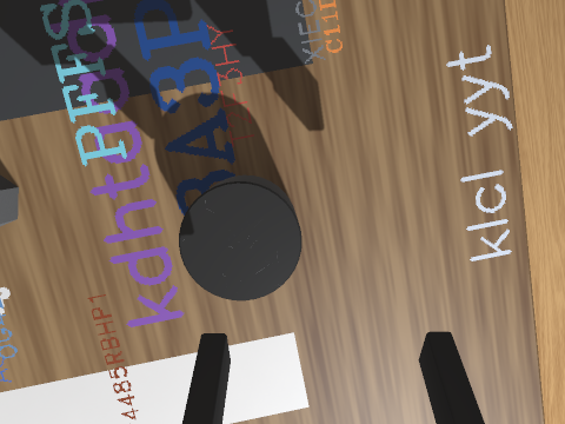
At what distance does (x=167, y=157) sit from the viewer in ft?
0.636

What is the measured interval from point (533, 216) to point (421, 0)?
94.9cm

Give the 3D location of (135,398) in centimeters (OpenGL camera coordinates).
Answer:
(-7.4, -9.4, -21.2)

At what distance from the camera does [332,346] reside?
21.0 centimetres

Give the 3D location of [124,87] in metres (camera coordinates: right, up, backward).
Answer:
(-0.071, 0.056, -0.189)

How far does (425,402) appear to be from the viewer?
0.217 meters

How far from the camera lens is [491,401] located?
21.7cm

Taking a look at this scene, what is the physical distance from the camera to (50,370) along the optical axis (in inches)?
8.23

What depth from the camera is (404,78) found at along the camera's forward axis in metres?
0.190

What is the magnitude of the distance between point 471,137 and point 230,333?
0.152 m

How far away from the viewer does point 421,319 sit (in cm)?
20.9

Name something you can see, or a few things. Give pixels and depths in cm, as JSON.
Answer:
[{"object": "cylinder", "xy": [240, 238], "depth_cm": 16.4}]

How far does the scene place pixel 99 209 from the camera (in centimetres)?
19.7

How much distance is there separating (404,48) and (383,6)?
0.021 meters

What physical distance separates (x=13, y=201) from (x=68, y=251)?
3.2 cm
